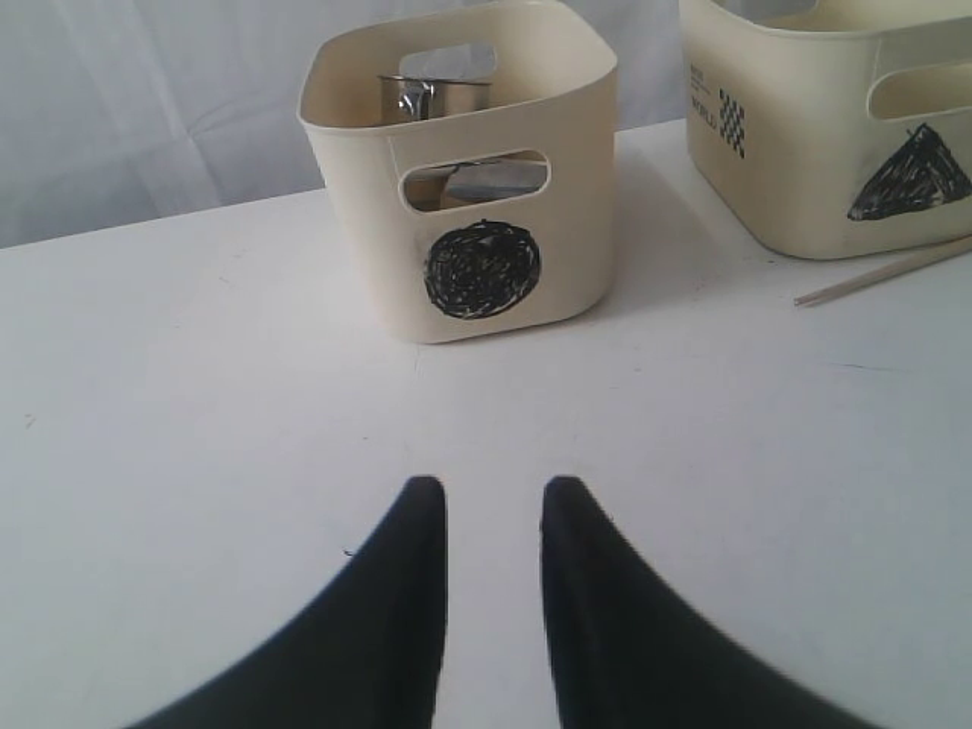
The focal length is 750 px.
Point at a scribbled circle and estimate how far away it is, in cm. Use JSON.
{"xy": [483, 265], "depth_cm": 43.3}
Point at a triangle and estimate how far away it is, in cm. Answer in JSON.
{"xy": [922, 178], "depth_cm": 44.5}
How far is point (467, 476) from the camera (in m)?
0.38
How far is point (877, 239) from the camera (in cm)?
47.1
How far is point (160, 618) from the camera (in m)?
0.33
